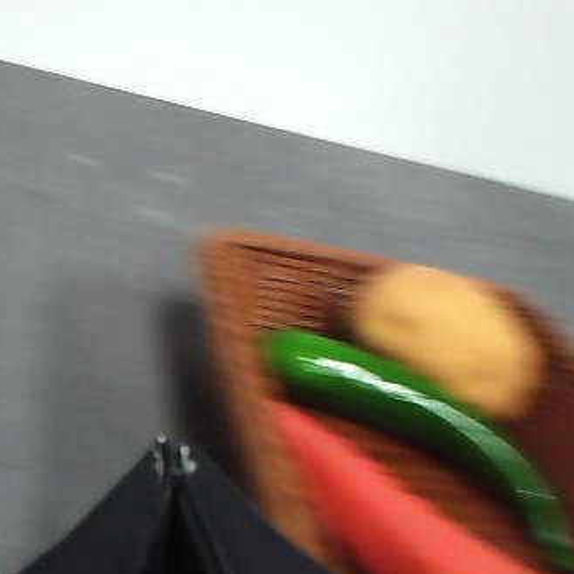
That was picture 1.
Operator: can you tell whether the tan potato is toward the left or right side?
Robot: Right
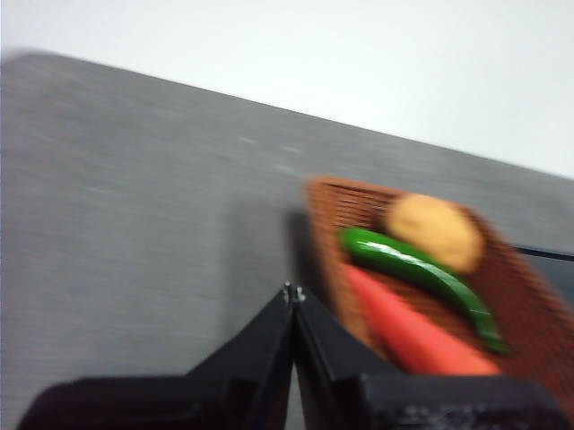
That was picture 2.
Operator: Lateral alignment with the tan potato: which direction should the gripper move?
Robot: Right
